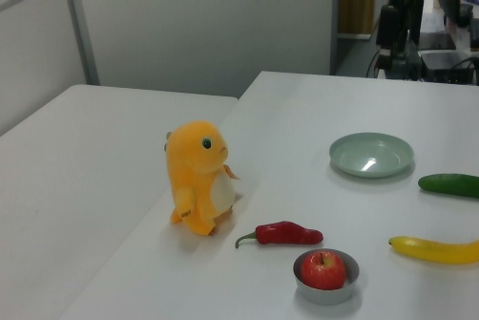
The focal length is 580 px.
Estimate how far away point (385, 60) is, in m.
0.944
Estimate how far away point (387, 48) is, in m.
0.930
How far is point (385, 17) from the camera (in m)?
0.896
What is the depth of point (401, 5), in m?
0.907
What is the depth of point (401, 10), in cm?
91.3
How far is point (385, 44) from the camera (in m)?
0.913
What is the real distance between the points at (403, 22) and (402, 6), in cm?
2.4
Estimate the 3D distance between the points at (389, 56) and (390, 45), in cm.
3.7
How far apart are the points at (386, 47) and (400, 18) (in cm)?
5.0
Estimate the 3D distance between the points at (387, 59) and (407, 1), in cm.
9.8
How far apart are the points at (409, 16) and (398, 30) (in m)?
0.064
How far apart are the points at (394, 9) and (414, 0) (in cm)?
12.4
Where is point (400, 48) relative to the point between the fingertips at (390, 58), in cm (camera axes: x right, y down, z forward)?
2.4, -2.6, 2.6
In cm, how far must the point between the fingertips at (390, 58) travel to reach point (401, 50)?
4.4
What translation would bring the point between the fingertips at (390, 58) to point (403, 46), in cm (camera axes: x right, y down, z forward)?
2.8, -2.8, 2.2
